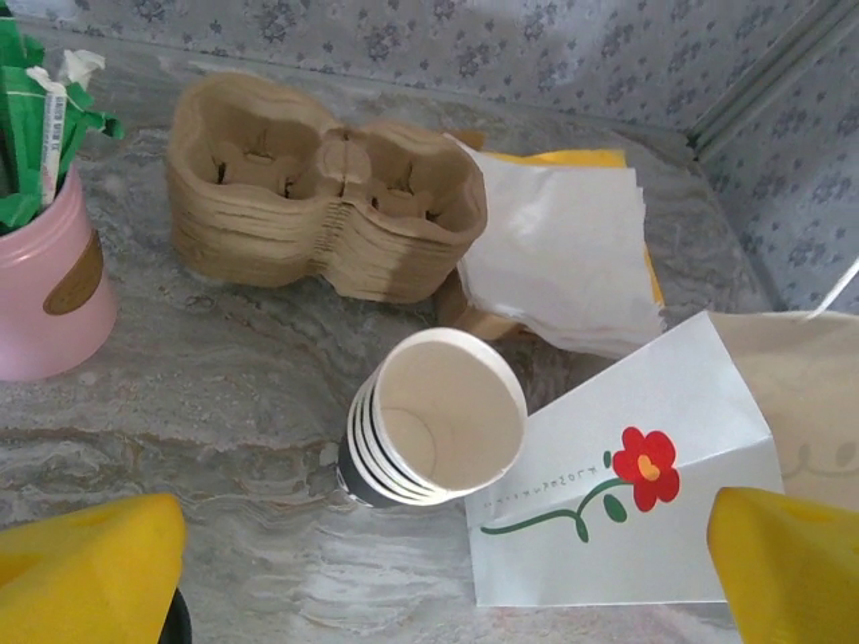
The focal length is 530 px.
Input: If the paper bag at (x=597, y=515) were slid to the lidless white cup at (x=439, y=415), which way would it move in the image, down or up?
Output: up
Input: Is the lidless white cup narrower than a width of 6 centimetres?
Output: nope
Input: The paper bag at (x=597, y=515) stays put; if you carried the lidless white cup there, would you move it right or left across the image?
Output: right
